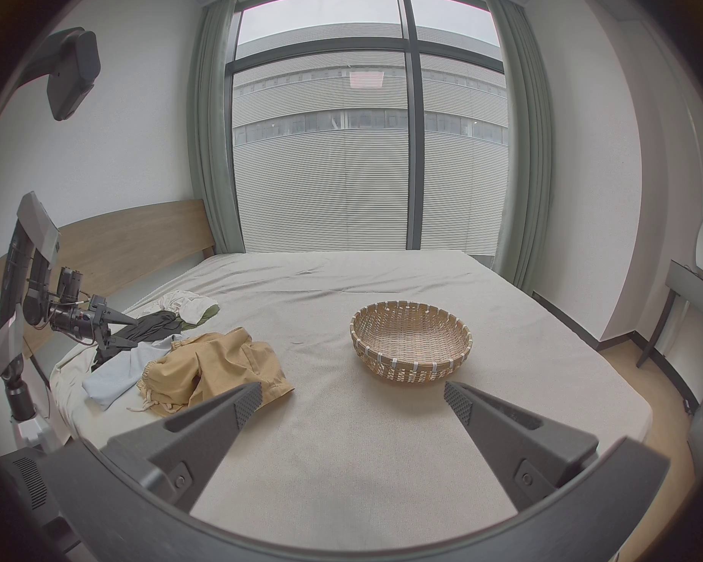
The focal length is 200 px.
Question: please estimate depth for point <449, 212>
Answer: approximately 1276 mm

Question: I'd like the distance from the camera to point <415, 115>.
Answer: approximately 1043 mm

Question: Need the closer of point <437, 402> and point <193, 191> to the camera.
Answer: point <437, 402>

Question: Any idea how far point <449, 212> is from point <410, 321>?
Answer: approximately 1081 mm

